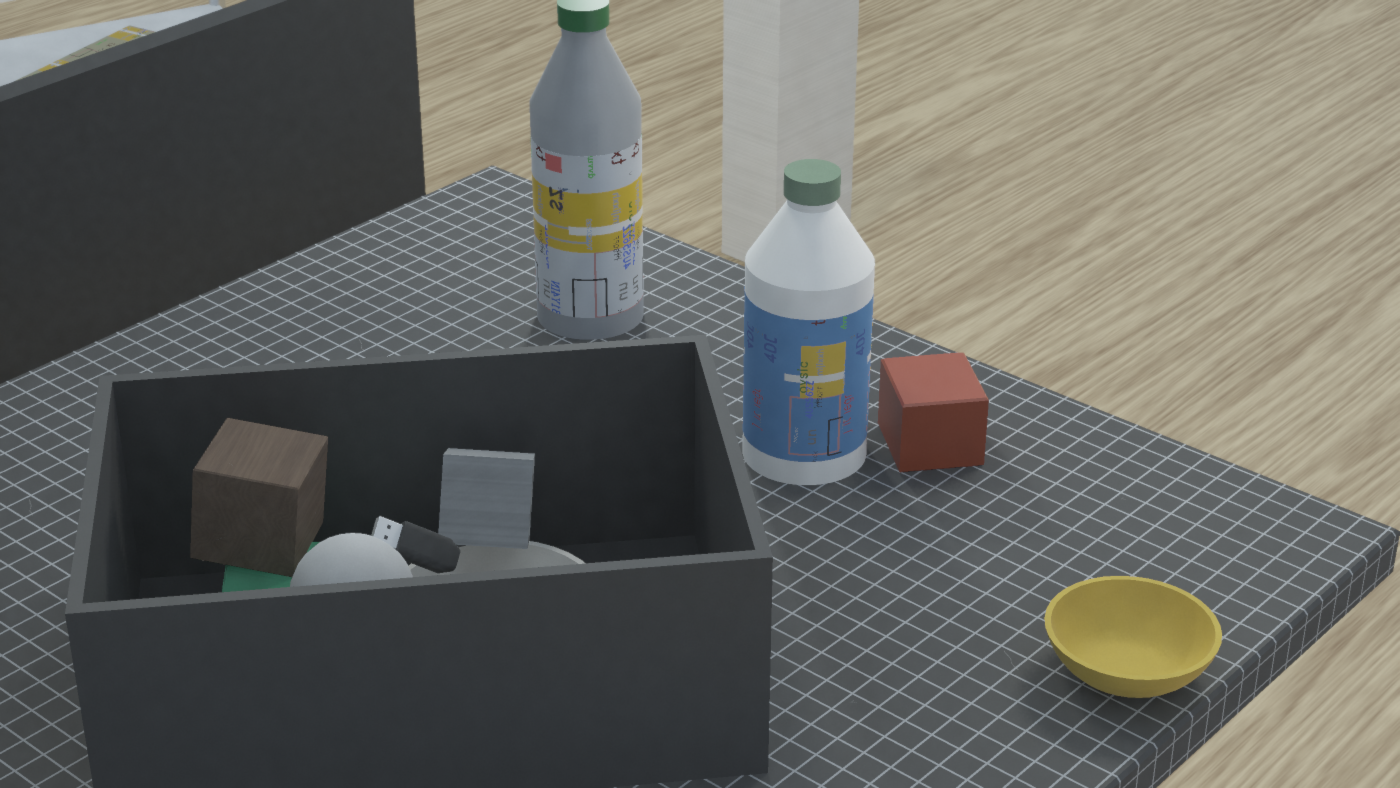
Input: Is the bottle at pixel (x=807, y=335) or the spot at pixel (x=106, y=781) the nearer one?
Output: The spot at pixel (x=106, y=781) is the nearer one.
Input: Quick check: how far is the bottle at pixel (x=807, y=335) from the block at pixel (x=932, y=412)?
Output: Best guess: 0.09 m.
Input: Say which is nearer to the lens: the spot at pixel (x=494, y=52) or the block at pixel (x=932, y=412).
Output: The block at pixel (x=932, y=412) is nearer the lens.
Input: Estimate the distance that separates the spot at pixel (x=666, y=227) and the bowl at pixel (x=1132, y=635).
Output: About 2.04 m, straight-line.
